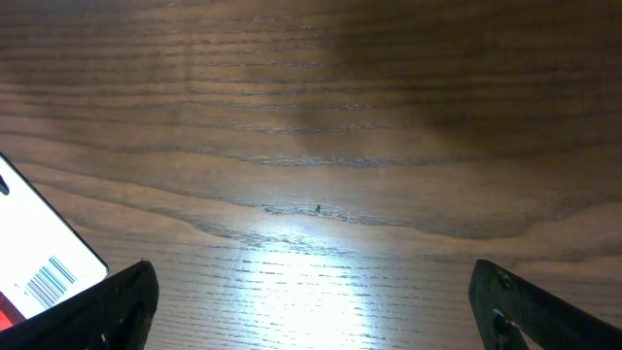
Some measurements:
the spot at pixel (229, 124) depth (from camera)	0.17 m
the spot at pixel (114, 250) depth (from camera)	0.19 m
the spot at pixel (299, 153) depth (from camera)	0.16 m
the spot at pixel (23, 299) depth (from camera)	0.20 m
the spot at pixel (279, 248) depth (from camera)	0.17 m
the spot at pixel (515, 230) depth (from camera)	0.15 m
